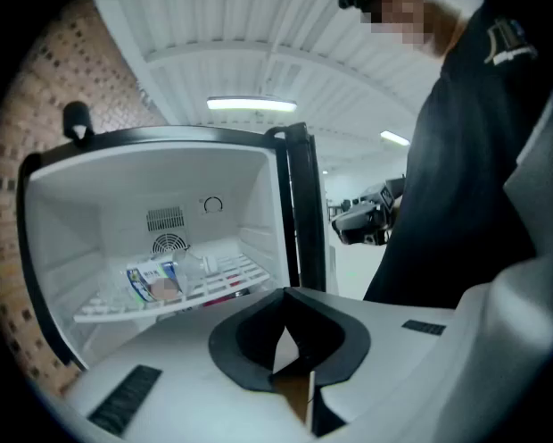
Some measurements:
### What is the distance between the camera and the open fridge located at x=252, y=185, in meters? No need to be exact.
0.24 meters.

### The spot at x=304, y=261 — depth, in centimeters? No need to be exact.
20 centimeters.

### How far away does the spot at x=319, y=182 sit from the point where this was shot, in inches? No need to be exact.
7 inches.

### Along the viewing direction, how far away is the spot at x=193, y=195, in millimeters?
320 millimeters.

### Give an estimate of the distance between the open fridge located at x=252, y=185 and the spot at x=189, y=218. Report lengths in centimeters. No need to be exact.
21 centimeters.

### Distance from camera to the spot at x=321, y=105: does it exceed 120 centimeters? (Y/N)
Y.

